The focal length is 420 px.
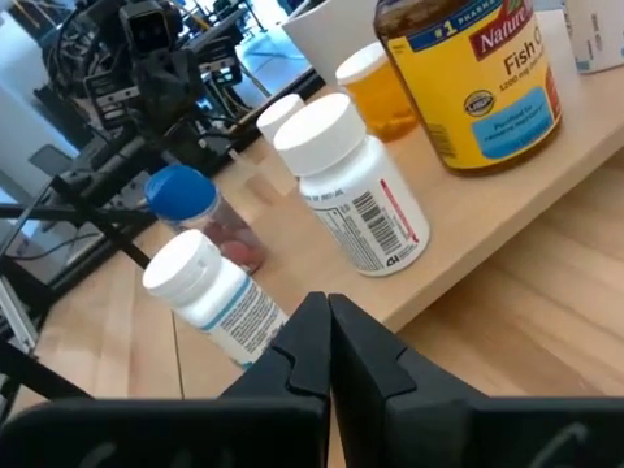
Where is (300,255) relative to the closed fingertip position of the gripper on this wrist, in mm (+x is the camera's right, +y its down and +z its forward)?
(-13, -4, 193)

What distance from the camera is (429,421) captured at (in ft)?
0.15

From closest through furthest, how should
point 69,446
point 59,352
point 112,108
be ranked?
1. point 69,446
2. point 112,108
3. point 59,352

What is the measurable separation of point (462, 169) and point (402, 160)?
5.8cm

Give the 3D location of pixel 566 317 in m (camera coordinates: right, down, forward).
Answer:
(0.127, 0.042, 0.216)

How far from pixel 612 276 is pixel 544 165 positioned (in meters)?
0.07

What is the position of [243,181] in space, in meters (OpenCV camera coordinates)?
(-0.099, -0.075, 0.602)

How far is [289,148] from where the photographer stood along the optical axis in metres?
0.20

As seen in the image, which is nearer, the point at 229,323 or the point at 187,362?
the point at 229,323

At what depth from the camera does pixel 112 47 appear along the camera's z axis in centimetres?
49.4

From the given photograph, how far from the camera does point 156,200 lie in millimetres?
285

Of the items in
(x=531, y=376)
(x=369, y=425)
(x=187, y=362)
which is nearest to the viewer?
(x=369, y=425)

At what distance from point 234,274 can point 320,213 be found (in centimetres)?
5.6

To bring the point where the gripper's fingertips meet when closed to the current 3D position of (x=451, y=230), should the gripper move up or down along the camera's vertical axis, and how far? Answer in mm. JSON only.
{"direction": "up", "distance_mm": 21}

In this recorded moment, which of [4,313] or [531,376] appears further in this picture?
[4,313]

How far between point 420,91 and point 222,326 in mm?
166

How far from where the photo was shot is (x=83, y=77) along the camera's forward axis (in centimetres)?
46.9

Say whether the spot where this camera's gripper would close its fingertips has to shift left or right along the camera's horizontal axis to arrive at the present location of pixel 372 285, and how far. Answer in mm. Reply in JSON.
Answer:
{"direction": "right", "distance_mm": 29}

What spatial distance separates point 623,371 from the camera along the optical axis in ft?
0.61

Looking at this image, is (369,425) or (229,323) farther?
(229,323)

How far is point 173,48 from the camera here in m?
0.49

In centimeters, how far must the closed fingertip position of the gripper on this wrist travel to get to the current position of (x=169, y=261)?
12.6

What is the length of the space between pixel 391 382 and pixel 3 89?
187.51 inches

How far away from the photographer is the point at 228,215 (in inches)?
11.76

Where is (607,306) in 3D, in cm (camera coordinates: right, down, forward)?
(14.3, 3.5, 20.9)

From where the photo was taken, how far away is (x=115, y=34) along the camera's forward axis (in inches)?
19.47

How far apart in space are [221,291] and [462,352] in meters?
0.13
